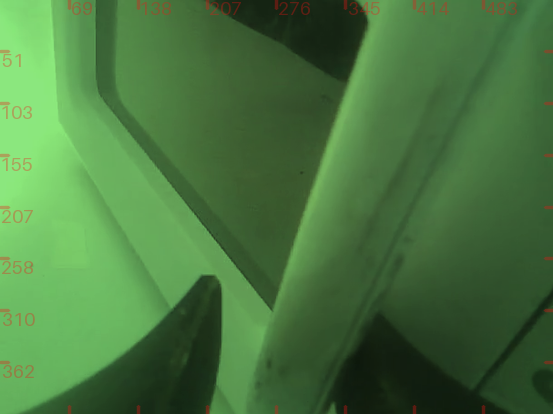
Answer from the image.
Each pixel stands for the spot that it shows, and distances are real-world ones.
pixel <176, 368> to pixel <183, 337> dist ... 0.4 inches
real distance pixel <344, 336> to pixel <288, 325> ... 0.5 inches
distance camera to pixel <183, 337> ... 3.3 inches
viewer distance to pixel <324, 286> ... 3.4 inches
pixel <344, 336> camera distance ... 3.4 inches
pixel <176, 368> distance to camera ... 3.0 inches
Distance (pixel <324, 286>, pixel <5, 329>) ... 8.3 inches
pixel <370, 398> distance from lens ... 2.7 inches
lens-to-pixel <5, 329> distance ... 9.0 inches
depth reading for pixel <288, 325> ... 3.6 inches
